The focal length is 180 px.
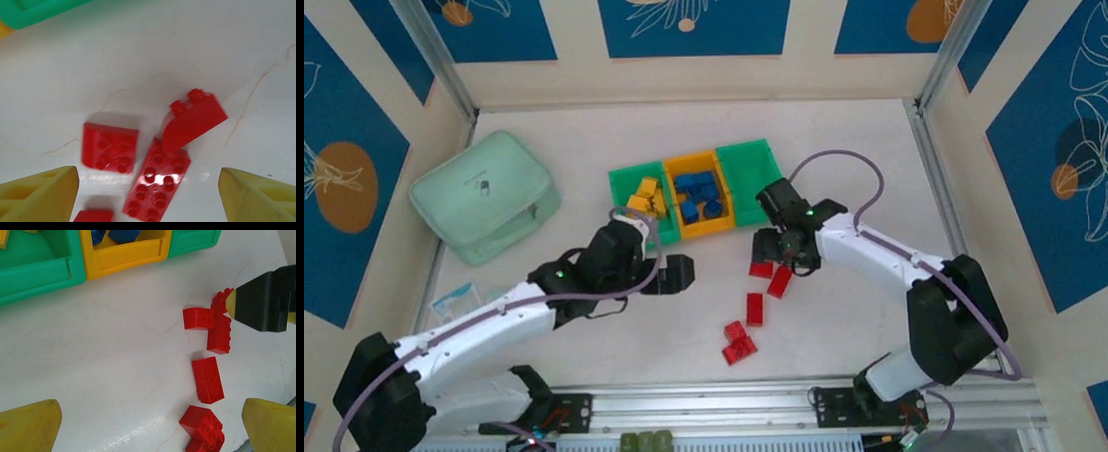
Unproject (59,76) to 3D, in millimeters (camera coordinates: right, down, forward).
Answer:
(-73, -29, 150)

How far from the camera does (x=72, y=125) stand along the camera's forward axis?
0.156 m

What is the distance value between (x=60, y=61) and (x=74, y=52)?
0.045 ft

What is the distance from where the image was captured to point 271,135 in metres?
0.146

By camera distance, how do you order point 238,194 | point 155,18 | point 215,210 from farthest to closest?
point 215,210, point 155,18, point 238,194

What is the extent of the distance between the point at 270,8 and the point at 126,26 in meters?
0.107

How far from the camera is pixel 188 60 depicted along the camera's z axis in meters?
0.141

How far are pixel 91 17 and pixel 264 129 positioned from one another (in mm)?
164

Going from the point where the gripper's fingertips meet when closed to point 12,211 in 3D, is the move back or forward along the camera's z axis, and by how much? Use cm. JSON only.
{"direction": "back", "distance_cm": 3.9}

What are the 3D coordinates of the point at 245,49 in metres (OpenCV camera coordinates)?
(0.075, -0.047, 0.137)

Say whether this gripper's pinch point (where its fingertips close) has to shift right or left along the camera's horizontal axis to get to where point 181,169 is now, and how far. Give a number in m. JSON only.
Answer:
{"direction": "right", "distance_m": 0.024}

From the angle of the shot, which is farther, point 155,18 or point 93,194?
point 93,194

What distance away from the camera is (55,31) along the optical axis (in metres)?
0.145

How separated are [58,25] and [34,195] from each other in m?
0.130

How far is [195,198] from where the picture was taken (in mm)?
159

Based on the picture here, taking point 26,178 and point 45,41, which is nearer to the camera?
point 26,178

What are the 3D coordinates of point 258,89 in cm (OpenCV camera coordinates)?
(8.7, -1.7, 14.1)

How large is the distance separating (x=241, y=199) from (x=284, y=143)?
0.338ft

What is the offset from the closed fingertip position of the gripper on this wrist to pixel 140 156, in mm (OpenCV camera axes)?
(-7, 5, 62)

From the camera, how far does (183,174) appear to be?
13.4cm

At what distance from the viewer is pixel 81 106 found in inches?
6.02

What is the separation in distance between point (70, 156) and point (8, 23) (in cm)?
10.8

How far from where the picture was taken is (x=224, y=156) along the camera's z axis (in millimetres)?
151

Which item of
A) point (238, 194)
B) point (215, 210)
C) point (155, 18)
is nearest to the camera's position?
point (238, 194)

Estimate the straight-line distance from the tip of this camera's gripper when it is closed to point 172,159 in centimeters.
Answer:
4.3

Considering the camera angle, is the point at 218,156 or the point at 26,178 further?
the point at 218,156

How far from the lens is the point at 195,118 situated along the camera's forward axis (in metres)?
0.118
